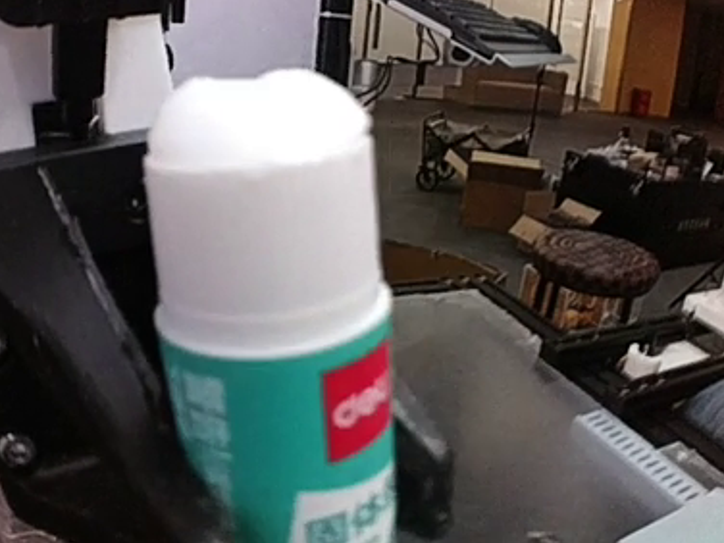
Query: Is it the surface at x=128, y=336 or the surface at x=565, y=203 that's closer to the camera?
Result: The surface at x=128, y=336
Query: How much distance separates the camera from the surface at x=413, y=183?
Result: 429.7 cm
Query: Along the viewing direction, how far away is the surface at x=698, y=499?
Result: 49.8 cm
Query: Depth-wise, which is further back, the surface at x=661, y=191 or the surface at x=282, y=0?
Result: The surface at x=661, y=191
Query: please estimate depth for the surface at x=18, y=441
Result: 10.0 cm
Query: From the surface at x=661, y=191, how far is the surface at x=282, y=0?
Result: 300.8 cm
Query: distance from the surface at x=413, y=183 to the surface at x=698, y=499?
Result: 387.7 cm
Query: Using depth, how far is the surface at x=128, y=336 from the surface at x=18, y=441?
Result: 4.4 cm
